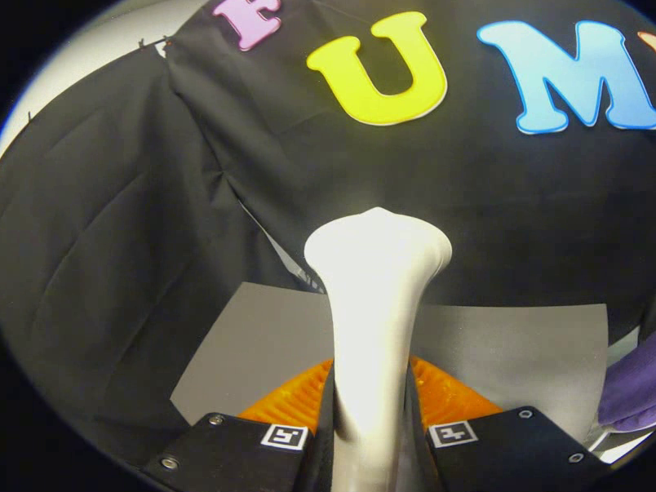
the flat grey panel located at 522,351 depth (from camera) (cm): 15.2
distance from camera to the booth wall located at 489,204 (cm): 54.3
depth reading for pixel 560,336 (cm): 13.8
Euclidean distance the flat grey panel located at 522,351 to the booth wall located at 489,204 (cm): 50.2
